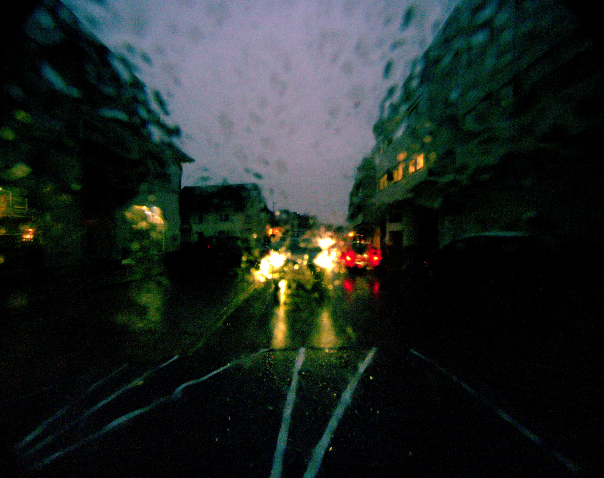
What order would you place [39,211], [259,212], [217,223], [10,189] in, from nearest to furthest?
[10,189]
[39,211]
[217,223]
[259,212]

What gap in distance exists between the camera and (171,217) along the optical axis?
13.9 meters

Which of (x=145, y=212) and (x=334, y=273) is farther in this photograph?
(x=145, y=212)

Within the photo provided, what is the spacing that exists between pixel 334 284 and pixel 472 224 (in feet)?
22.6

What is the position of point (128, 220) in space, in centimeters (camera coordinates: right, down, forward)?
(-853, -100, 1037)

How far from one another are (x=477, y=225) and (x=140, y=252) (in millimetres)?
17758

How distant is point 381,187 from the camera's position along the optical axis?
18.1m

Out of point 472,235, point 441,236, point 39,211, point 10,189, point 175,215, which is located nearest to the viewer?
point 10,189

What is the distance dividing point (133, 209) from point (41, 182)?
3871 millimetres

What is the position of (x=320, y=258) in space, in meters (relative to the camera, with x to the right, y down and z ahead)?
(0.57, 0.57, 6.94)

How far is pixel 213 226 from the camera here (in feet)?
97.2

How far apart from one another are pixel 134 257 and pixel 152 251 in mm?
2049

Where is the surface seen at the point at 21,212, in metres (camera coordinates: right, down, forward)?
(-9.34, -0.97, 7.04)

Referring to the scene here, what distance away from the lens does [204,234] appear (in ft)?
98.1

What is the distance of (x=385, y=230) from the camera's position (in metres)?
20.5

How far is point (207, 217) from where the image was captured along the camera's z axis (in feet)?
97.5

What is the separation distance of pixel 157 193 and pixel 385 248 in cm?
1855

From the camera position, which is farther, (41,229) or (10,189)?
(41,229)

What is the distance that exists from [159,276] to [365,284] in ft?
27.8

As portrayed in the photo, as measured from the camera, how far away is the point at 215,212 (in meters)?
29.5

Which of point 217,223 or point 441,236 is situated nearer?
point 441,236

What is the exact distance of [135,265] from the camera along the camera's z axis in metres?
10.7

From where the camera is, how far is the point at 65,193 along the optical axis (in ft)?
24.5
